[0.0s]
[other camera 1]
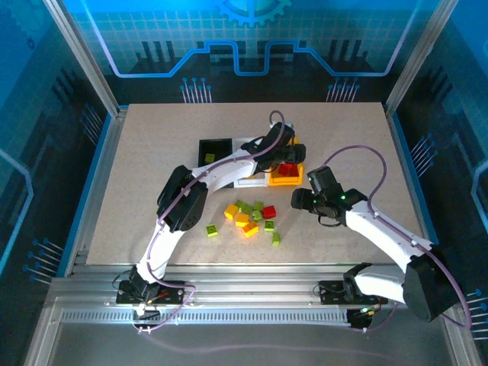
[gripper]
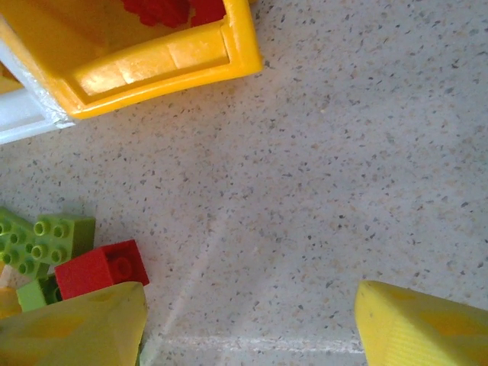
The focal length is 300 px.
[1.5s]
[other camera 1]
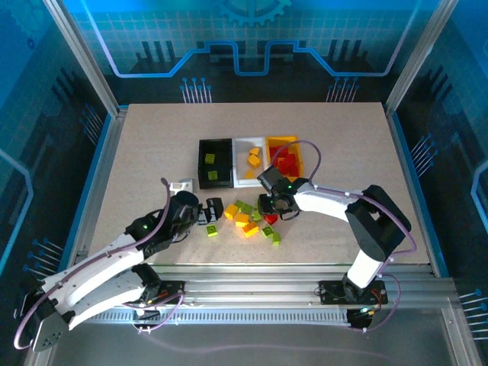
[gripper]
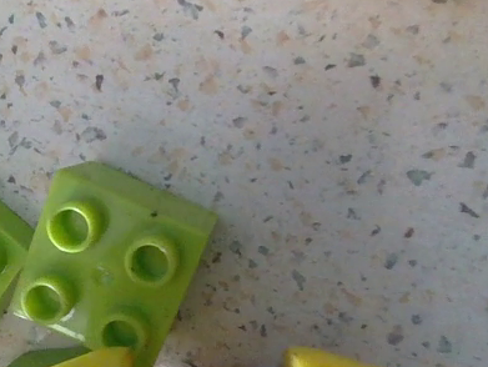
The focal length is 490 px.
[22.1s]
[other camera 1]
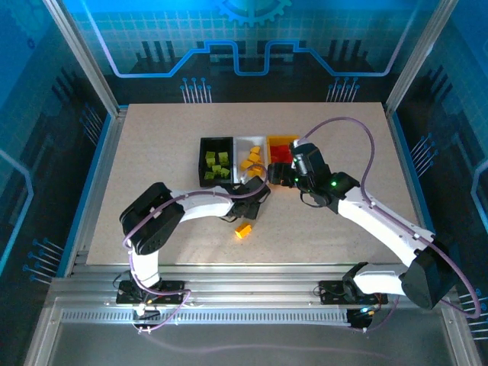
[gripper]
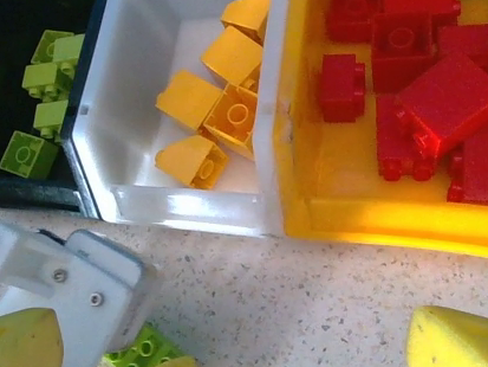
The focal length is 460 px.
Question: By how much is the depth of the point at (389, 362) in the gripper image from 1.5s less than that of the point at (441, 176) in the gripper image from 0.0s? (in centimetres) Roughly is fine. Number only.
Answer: 5

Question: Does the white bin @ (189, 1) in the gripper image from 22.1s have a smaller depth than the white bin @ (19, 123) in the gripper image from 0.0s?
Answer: No.

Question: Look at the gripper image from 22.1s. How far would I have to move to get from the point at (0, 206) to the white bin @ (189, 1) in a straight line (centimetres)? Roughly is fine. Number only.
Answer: 20

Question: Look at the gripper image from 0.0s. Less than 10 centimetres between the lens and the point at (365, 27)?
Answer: No.

